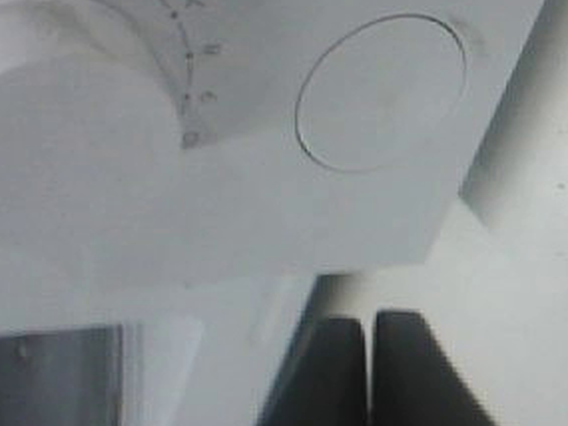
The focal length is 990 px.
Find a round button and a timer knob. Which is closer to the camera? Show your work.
Round button: pixel (377, 94), depth ~ 18.1 cm
Timer knob: pixel (40, 110), depth ~ 13.6 cm
Comparison: 13.6 < 18.1
Closer to the camera: timer knob
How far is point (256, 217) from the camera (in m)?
0.187
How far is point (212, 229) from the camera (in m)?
0.184
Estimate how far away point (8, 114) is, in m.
0.135
